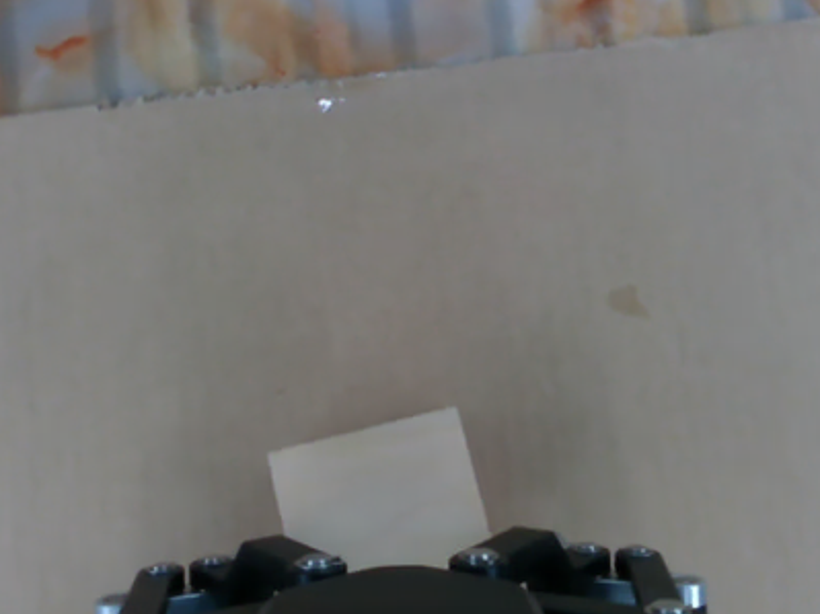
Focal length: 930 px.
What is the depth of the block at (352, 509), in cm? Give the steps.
True size ≈ 6.1 cm
Endpoints: (281, 527), (475, 479)
Size in the image = √((475 - 281)² + (527 - 479)²) = 200 px
Distance from the camera = focal length × true size / size in the image = 930 × 6.1 / 200 = 28.4 cm
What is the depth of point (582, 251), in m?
0.357
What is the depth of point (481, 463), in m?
0.344
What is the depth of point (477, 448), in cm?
34.5
